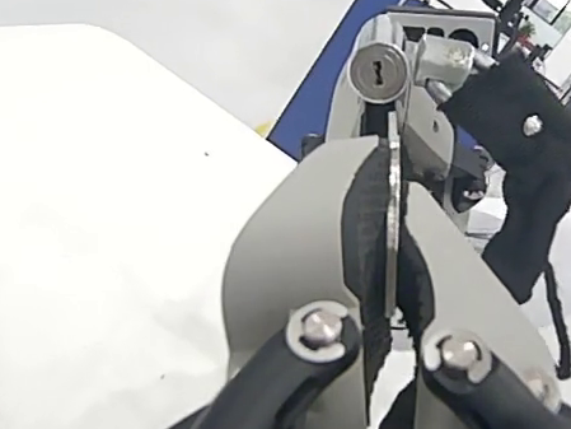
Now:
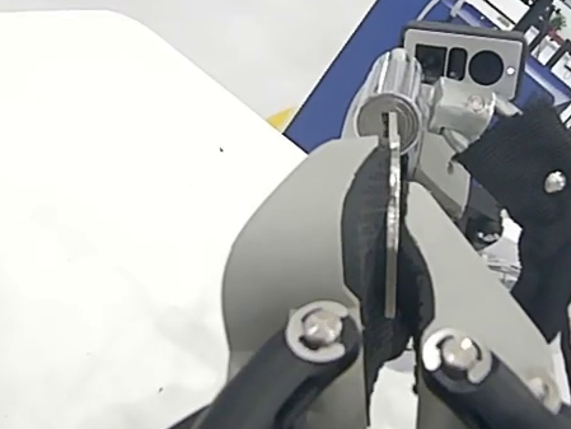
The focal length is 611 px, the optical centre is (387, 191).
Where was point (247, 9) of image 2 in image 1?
[219, 28]
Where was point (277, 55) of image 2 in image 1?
[252, 71]
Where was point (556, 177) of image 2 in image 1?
[533, 120]
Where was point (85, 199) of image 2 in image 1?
[77, 200]
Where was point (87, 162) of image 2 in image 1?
[76, 166]
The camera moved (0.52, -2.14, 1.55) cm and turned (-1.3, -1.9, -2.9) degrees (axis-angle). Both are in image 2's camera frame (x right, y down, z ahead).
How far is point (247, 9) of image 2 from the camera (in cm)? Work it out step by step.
Same point in image 1: (219, 28)
Lens distortion: small
Without the rotation = (219, 28) rotated by (1.3, 1.9, 2.9) degrees = (248, 7)
Disparity in y = 7 - 9 = -2 px, too small to triangulate
Depth ~ 333.6 cm
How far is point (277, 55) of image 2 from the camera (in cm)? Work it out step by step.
Same point in image 1: (252, 71)
Lens distortion: small
Without the rotation = (252, 71) rotated by (1.3, 1.9, 2.9) degrees = (279, 51)
Disparity in y = 51 - 55 = -4 px, too small to triangulate
Depth ~ 306.3 cm
